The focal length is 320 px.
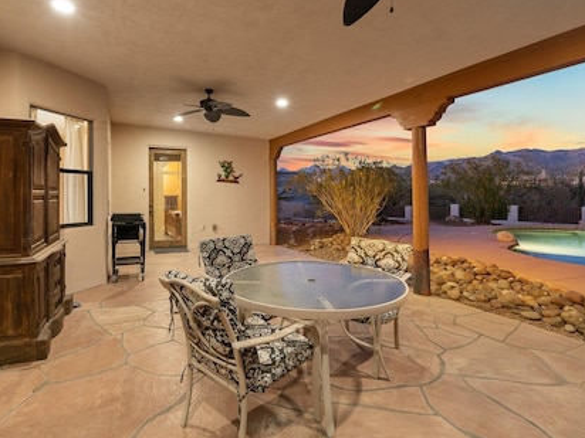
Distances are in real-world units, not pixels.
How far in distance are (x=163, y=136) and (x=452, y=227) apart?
29.1ft

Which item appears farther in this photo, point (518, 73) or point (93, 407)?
point (518, 73)

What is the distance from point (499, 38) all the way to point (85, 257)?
5.08 meters

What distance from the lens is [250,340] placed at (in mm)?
1395

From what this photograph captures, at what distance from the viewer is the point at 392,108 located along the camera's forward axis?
4.56 meters

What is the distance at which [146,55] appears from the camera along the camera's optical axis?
3252 millimetres

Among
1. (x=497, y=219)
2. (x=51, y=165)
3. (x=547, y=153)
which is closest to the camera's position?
(x=51, y=165)

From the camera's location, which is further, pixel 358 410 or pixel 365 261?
pixel 365 261

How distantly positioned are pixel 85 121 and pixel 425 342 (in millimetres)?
4591

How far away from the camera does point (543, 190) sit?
11950 millimetres

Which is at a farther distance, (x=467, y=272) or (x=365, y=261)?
(x=467, y=272)

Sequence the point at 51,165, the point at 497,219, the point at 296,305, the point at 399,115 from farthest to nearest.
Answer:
the point at 497,219
the point at 399,115
the point at 51,165
the point at 296,305

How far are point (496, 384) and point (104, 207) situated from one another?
456 centimetres

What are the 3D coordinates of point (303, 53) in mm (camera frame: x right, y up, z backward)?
(88, 1709, -3263)

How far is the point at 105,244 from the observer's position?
430cm

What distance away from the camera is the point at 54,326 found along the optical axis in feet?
8.78

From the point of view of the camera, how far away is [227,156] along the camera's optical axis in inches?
300

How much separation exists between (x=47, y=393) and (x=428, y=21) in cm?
382

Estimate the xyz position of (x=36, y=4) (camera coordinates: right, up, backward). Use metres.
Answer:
(-1.98, 1.65, -2.28)

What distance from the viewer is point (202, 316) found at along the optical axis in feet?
4.71

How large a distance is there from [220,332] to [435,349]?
1.98 metres

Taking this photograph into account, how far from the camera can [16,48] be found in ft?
9.92

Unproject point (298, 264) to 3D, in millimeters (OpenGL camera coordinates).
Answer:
(34, -372, -2735)
